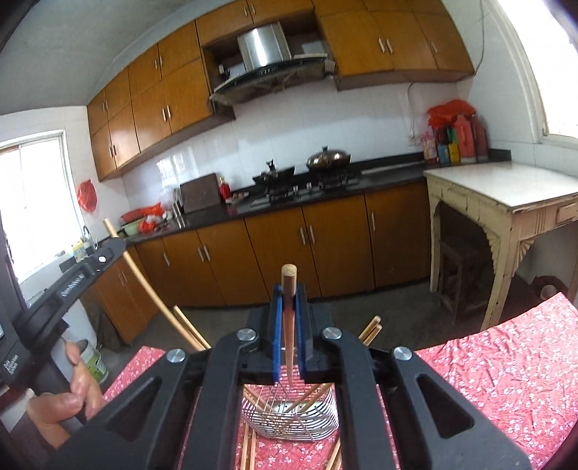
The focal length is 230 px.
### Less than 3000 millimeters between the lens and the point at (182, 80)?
yes

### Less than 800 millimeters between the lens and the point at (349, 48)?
no

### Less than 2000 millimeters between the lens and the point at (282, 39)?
yes

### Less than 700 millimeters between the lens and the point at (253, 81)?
no

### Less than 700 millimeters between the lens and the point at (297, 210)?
no

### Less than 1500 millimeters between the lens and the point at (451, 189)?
yes

